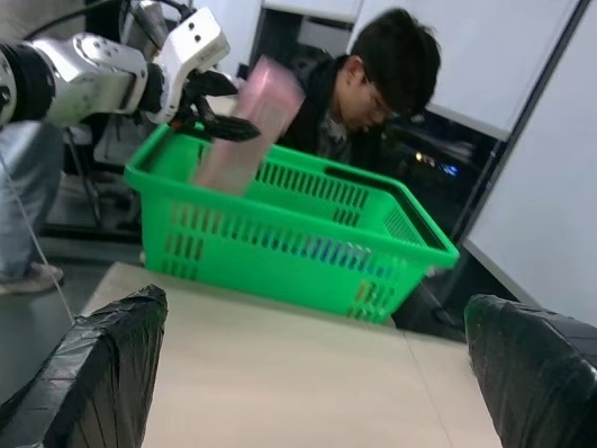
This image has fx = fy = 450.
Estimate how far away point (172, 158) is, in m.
0.650
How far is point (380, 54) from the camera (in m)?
0.953
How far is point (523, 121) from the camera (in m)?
1.033
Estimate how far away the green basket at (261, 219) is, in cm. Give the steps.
Physical size ≈ 37.6 cm
Opposite edges: (138, 190), (453, 265)
Apparent size = √((453 − 138)² + (265 − 190)²) = 324 px
Distance from the camera = focal length × physical size ÷ apparent size = 450 × 37.6 ÷ 324 = 52.2 cm
